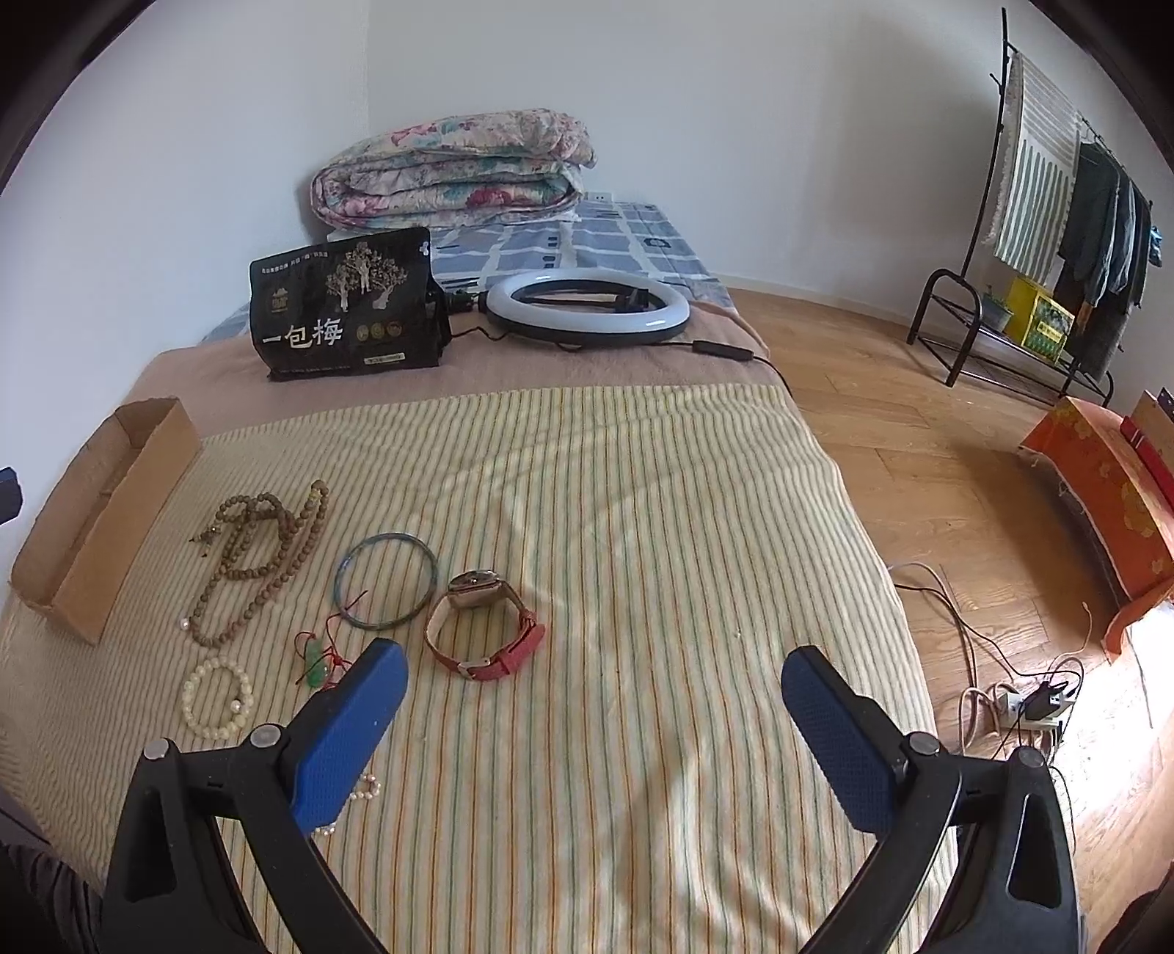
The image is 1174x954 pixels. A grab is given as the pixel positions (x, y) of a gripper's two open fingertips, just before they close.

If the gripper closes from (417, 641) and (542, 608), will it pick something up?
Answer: Yes

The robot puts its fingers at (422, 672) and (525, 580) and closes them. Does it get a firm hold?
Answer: Yes

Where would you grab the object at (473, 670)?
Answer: [[412, 655], [548, 605]]

